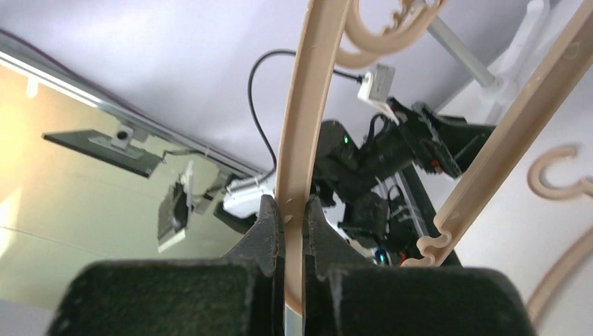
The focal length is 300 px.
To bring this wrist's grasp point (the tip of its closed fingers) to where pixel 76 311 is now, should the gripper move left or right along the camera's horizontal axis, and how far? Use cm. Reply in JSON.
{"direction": "left", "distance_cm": 2.1}

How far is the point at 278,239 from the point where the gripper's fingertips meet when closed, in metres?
0.057

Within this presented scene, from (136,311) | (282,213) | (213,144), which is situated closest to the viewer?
(136,311)

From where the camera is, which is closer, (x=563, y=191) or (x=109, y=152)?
(x=563, y=191)

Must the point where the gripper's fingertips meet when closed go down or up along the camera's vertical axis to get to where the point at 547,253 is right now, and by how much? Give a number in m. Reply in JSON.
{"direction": "down", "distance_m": 0.093}

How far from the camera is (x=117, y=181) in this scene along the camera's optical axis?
1.173m

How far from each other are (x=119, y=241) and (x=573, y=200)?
1.586 m

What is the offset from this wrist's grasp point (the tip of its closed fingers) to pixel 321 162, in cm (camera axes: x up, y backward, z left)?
(2.4, -21.0, -2.8)

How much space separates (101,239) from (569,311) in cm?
160.7

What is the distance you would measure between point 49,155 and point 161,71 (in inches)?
29.17

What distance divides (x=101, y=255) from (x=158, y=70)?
3.900 feet

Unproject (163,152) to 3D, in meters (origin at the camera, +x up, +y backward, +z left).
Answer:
(0.041, -0.817, 0.369)

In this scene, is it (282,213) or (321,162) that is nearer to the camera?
(282,213)

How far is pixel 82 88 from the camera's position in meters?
0.688

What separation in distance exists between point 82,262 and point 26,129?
74.8 centimetres

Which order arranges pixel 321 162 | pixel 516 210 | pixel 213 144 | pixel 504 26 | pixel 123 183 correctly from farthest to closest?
pixel 123 183 → pixel 213 144 → pixel 504 26 → pixel 516 210 → pixel 321 162

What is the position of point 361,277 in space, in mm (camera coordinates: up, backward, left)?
(-12, -33, -7)

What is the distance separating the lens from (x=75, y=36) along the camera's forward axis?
0.639 m

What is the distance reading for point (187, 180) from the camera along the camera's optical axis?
0.804 meters

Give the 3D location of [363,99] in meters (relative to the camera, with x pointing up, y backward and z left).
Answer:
(0.082, -0.359, -0.077)

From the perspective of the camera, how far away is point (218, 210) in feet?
1.938

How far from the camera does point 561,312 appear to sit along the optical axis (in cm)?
34.8

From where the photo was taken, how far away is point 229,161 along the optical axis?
83.4 cm

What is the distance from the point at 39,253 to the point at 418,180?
171.8 cm

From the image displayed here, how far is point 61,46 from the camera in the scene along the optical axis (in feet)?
2.141

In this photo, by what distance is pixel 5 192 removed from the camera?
119.7 cm

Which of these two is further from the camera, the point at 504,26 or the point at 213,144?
the point at 213,144
